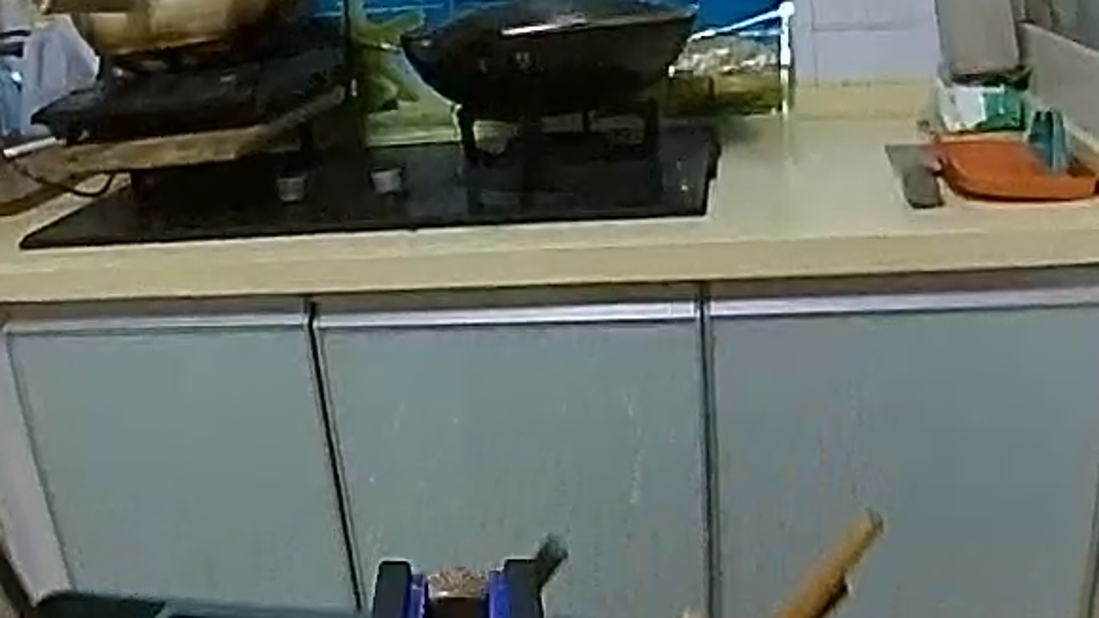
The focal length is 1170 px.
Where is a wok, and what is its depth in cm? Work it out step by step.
Position in the image: (514, 61)
Endpoints: (417, 71), (686, 39)
Size in the image = √((686 − 417)² + (71 − 39)²) = 271 px
Real size ≈ 28.1 cm
Depth = focal length × real size ÷ size in the image = 1170 × 28.1 ÷ 271 = 121.3 cm
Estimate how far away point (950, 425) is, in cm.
98.1
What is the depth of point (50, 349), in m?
1.191
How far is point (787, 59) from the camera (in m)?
1.445
